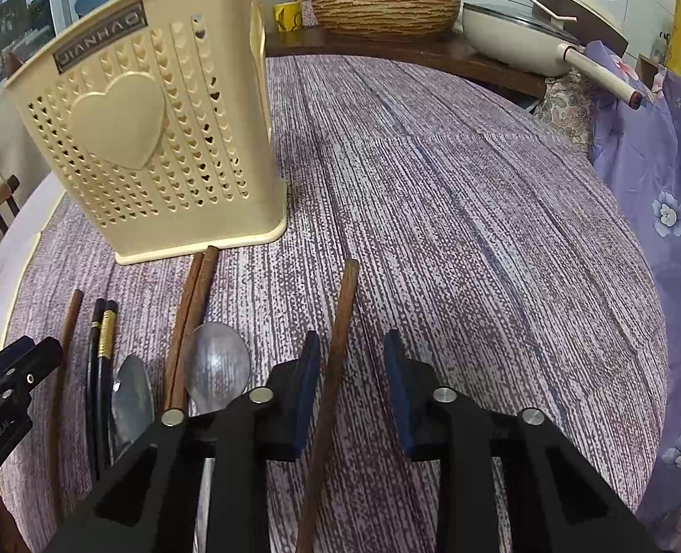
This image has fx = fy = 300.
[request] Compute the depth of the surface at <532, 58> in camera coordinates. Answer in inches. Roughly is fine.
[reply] 15
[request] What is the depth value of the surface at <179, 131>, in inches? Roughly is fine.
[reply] 4
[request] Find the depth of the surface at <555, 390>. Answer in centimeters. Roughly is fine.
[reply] 11
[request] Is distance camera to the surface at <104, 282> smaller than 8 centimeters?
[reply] no
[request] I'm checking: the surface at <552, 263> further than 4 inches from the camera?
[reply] yes
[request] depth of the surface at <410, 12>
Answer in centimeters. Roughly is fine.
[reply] 43
